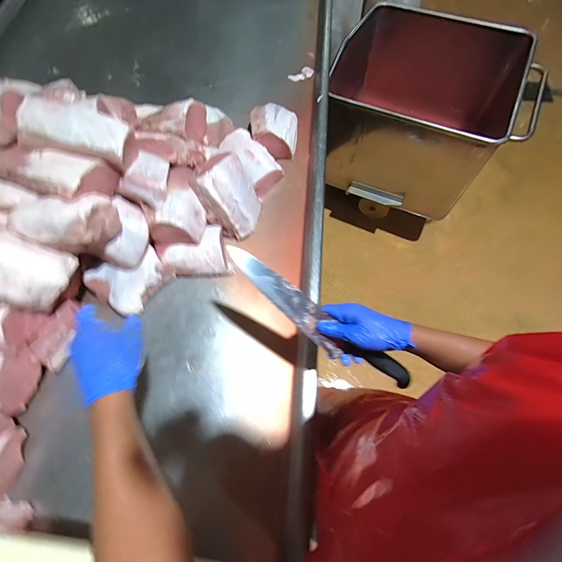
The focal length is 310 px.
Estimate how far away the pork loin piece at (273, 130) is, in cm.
83.0
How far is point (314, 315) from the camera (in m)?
0.49
